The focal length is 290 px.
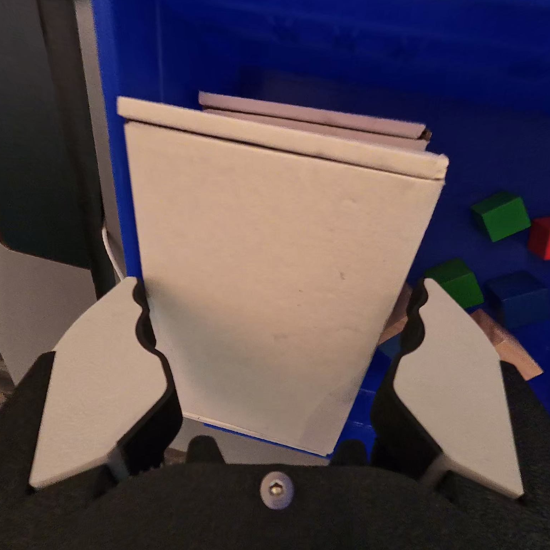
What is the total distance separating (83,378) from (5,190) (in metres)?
0.272

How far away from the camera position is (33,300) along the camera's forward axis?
30.9cm

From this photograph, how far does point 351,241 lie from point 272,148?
1.56 inches

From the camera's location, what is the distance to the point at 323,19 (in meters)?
0.102

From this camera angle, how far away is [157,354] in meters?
0.081

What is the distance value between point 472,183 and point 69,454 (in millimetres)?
224

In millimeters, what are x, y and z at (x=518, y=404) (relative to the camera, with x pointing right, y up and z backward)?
(59, -31, -66)

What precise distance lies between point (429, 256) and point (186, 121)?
180mm

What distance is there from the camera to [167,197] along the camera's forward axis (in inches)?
4.18

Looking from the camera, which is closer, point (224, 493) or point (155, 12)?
point (224, 493)

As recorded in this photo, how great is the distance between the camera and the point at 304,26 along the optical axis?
109 millimetres

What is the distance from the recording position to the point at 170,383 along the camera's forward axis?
7.1 cm

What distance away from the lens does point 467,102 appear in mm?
162

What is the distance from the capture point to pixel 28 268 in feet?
0.949

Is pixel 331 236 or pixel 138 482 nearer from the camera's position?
pixel 138 482

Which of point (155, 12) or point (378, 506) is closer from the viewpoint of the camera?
point (378, 506)

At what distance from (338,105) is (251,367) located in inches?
6.24

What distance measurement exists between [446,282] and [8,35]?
12.77 inches

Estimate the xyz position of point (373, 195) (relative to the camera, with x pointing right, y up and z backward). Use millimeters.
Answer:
(31, 25, -91)

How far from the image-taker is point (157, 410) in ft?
0.214

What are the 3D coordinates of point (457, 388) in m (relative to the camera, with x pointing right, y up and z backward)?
(0.046, -0.029, -0.070)
